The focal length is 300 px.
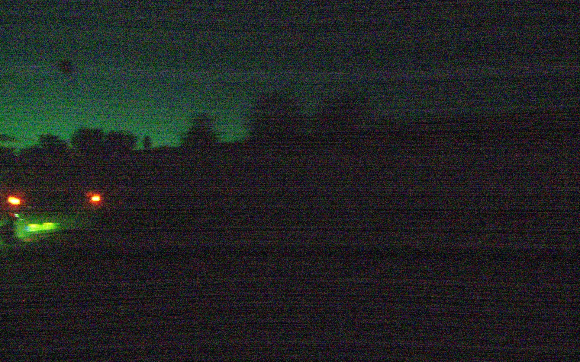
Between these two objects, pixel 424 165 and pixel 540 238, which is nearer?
pixel 540 238

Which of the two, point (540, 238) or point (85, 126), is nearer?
point (540, 238)

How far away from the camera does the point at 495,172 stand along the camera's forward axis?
11764mm

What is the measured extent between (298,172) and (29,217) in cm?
1458

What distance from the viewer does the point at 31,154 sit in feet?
135

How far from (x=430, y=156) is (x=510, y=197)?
583cm

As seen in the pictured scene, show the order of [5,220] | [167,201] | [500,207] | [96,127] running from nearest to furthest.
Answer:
[5,220] → [500,207] → [167,201] → [96,127]

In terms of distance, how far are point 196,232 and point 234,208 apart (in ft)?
19.2

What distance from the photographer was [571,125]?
13.0 metres

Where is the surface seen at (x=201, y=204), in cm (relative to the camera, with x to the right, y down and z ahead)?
(-542, 103, 1811)

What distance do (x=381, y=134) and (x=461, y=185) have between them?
6730 mm

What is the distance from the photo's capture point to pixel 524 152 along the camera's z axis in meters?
12.1

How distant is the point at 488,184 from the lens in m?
11.3

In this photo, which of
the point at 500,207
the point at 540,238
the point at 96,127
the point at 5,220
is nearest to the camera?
the point at 5,220

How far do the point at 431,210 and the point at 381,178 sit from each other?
297cm

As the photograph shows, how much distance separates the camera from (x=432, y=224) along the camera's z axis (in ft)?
34.9

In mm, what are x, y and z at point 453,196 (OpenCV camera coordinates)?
(6254, 367, 11396)

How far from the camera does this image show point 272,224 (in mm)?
12669

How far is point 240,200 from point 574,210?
1419 centimetres

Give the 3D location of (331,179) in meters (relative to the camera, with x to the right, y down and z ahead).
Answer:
(2.27, -0.34, 16.31)

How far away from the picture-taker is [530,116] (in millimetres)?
23205

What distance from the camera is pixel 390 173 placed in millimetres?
14664

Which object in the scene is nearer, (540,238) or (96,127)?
(540,238)
